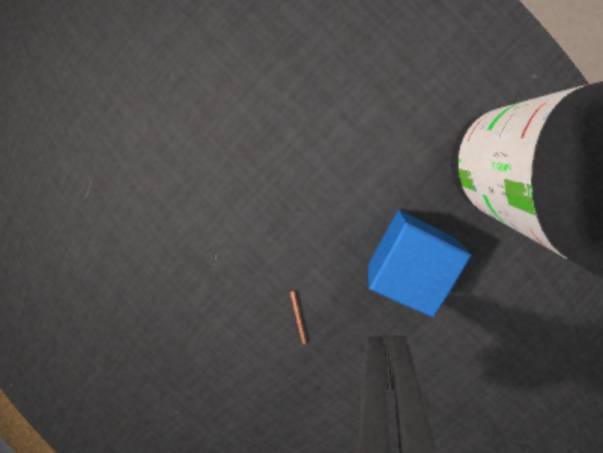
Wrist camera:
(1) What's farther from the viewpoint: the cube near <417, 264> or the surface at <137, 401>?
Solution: the surface at <137, 401>
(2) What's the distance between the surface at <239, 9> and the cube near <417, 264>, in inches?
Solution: 6.7 in
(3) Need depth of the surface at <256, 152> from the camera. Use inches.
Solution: 7.4 in
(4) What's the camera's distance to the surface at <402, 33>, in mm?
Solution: 159 mm
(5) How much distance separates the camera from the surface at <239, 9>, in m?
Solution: 0.171 m
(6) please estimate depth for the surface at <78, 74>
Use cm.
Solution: 19.9 cm
